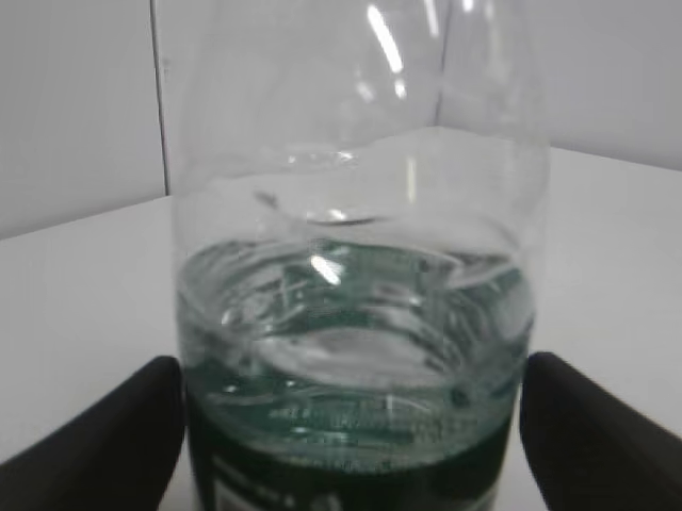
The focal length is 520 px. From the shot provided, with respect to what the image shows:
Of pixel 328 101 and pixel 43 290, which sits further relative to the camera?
pixel 328 101

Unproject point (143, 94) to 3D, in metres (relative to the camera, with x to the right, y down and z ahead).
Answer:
(-0.135, -0.098, 0.360)

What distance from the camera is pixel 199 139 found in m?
0.408

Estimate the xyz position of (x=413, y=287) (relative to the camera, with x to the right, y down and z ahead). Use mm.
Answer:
(39, 27, 280)

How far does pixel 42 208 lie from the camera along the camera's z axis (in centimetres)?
33.0

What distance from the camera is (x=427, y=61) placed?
0.635 metres

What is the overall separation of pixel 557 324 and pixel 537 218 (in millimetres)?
146

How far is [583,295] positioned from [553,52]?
39.4cm

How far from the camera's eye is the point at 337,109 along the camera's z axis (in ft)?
1.724

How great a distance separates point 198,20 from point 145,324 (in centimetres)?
23.9

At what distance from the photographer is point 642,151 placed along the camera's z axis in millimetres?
553

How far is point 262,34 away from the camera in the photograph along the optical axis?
426 millimetres

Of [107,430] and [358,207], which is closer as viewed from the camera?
[107,430]

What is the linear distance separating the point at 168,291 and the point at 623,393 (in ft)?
0.683

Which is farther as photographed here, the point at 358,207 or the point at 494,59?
the point at 494,59

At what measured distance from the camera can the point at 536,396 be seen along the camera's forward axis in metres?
0.110

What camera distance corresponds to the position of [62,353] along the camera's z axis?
213 millimetres

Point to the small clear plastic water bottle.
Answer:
(362,266)
